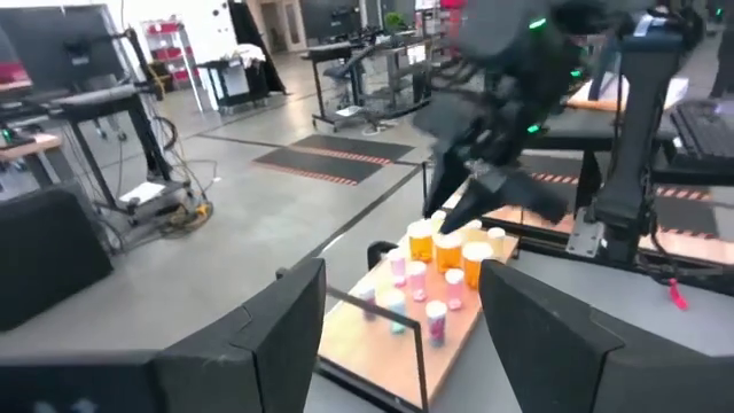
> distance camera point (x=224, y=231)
2.69m
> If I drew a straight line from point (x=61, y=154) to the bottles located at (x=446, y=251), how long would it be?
2.86m
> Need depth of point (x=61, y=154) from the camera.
2.43m
